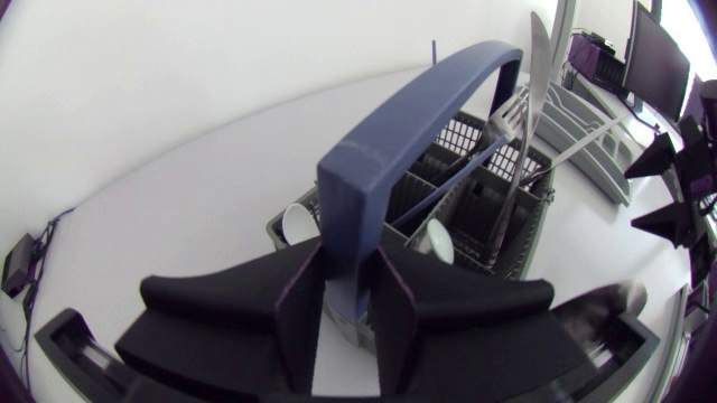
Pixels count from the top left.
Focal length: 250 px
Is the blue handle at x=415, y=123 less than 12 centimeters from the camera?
Yes
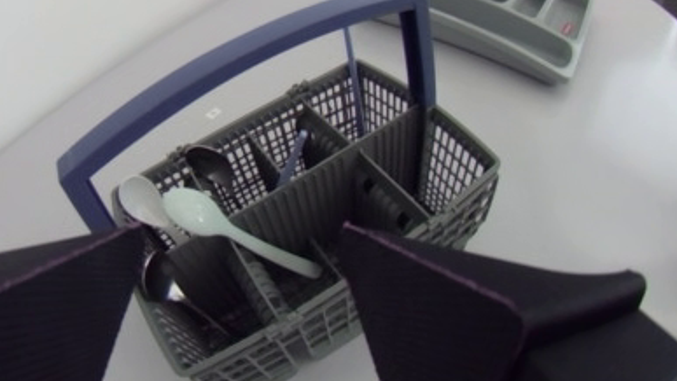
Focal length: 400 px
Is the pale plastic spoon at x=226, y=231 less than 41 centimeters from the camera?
Yes
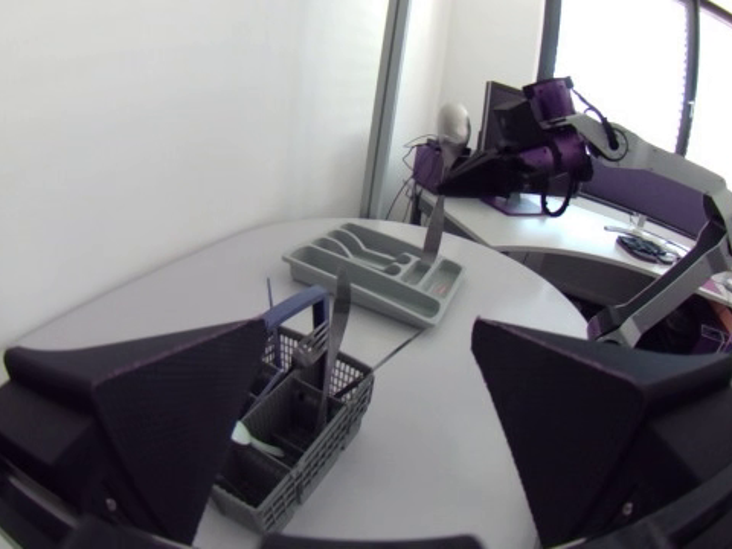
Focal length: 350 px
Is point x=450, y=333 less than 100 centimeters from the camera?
Yes
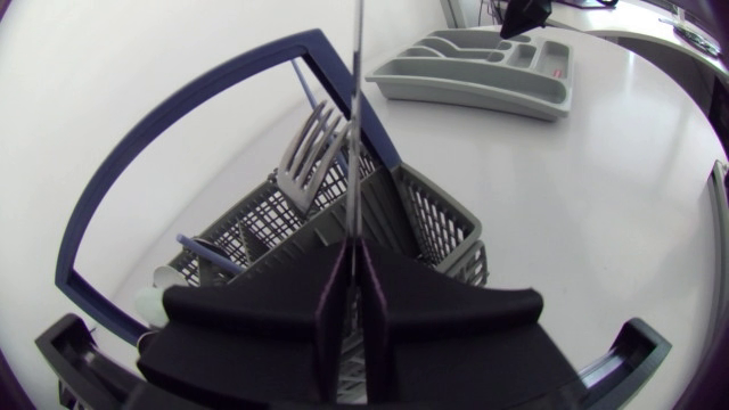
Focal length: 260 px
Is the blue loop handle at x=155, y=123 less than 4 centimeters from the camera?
No
